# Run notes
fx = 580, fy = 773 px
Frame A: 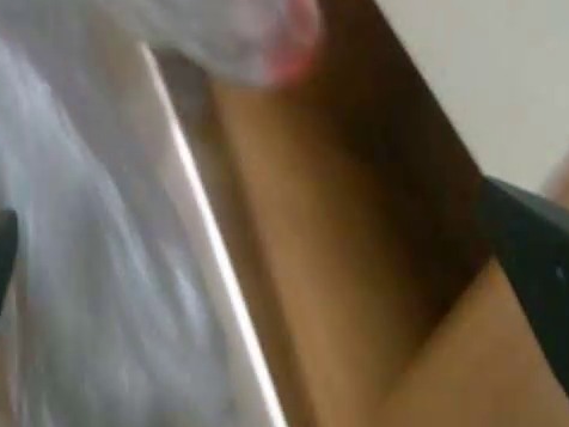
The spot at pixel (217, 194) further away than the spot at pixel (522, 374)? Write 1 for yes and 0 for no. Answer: 1
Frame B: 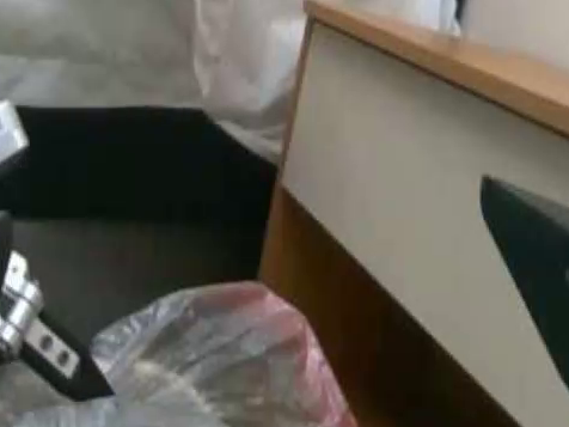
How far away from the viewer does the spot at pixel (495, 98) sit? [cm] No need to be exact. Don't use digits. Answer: forty-two centimetres
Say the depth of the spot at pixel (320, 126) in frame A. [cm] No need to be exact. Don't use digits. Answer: seventy-six centimetres
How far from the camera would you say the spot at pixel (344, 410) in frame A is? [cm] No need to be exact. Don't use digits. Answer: fifty-two centimetres
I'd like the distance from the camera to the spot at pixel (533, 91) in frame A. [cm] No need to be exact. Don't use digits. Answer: thirty-seven centimetres
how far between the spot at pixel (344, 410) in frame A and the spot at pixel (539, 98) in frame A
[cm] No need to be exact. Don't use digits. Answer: twenty-six centimetres
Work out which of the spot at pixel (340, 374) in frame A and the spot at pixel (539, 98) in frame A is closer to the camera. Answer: the spot at pixel (539, 98) in frame A
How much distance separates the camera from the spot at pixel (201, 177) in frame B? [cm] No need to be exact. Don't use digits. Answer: seventy-five centimetres
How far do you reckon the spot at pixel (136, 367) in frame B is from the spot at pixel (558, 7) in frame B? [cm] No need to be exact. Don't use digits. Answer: sixty-seven centimetres
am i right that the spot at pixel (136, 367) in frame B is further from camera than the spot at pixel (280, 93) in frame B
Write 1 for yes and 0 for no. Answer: 0
